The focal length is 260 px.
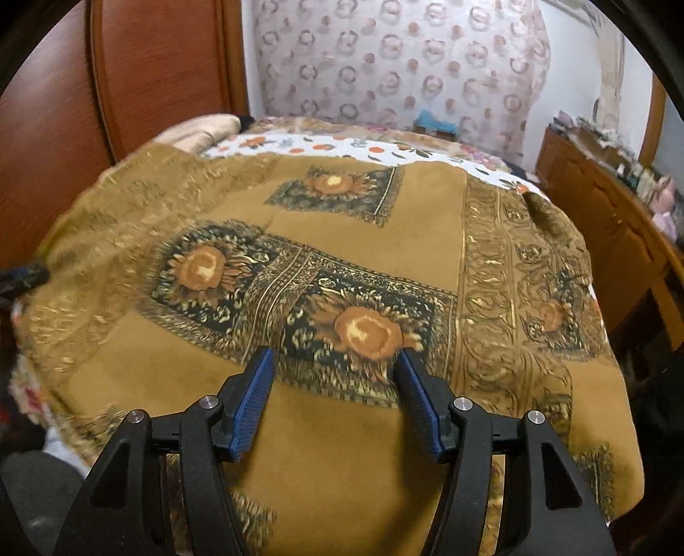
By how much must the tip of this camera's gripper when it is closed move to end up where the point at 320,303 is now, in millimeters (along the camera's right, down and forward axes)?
(-9, -26, 11)

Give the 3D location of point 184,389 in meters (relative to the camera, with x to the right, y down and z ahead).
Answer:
(-0.075, 0.053, 0.109)

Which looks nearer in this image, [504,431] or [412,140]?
[504,431]

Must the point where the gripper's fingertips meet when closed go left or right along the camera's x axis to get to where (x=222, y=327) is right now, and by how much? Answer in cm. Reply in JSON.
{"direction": "left", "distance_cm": 6.1}

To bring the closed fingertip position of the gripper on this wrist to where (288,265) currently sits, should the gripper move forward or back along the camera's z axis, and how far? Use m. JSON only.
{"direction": "forward", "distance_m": 0.027}

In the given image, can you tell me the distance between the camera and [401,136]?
3.844ft

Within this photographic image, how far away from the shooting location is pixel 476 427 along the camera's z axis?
0.06 meters

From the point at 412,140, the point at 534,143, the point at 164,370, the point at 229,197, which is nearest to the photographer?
the point at 164,370

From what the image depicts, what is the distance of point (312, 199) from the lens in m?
0.21

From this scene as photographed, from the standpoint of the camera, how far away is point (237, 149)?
347mm

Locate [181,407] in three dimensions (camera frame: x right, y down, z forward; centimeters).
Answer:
(-7.5, 6.1, 10.3)

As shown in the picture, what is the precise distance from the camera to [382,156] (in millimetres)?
308

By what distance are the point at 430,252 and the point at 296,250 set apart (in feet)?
0.31

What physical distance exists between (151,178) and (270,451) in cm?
35.3

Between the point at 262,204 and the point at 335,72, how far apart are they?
205.2 centimetres

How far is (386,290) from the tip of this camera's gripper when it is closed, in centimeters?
5.1

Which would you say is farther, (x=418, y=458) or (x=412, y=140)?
(x=412, y=140)

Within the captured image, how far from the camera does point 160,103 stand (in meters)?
0.69

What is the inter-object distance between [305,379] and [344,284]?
0.200 ft

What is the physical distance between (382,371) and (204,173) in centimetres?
29.4

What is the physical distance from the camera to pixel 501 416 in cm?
6.8

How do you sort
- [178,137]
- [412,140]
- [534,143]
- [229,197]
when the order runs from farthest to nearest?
[534,143] → [412,140] → [178,137] → [229,197]

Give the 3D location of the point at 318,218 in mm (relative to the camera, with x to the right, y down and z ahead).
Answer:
(-12, -48, 191)

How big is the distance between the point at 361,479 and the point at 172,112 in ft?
4.13

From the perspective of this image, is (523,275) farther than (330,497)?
Yes

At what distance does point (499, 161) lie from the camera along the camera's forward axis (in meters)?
1.06

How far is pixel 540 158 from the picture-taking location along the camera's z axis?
1453 mm
